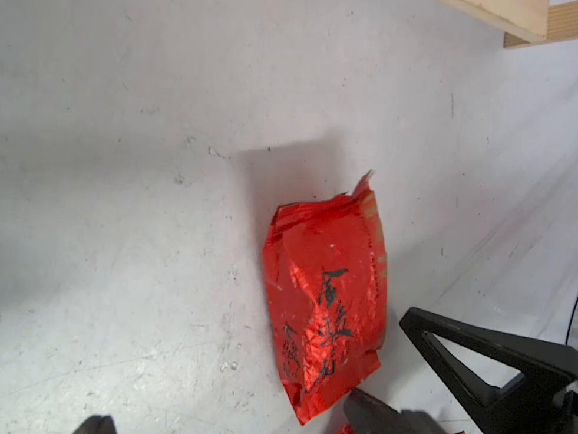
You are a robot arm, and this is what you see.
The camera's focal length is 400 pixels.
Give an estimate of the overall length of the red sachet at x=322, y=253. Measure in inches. 3.3 in
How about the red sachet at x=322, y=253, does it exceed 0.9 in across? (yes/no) yes
